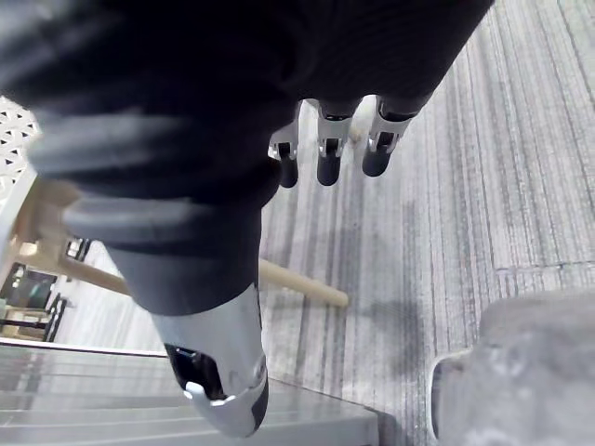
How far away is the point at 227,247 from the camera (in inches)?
2.13

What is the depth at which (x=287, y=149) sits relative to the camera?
0.511 ft

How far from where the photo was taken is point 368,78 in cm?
7.2

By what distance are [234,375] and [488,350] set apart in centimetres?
32.1

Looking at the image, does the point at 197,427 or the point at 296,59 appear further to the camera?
the point at 197,427

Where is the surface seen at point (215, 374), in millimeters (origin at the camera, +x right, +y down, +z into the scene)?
(-18, 33, 65)

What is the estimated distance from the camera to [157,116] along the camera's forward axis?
0.040 metres

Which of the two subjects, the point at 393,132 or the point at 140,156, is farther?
the point at 393,132

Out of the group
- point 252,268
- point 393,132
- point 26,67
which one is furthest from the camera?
point 393,132

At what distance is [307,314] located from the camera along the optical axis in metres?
0.510

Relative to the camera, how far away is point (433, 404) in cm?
31.7

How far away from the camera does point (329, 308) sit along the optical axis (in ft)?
1.560

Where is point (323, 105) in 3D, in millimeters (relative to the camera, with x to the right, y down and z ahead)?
(12, -51, 111)

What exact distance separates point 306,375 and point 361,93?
1.558 feet

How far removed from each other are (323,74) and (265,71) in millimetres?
25

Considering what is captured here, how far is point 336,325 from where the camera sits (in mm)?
456

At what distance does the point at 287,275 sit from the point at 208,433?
0.699 feet

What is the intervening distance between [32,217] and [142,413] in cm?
19.6

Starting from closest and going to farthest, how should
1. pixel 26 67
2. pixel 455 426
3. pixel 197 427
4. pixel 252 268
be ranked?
pixel 26 67, pixel 252 268, pixel 197 427, pixel 455 426

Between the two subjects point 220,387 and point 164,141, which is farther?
point 220,387

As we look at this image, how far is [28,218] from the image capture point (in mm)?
223

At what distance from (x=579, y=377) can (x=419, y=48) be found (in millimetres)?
327

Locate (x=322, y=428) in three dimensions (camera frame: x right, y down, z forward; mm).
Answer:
(31, 199, 286)
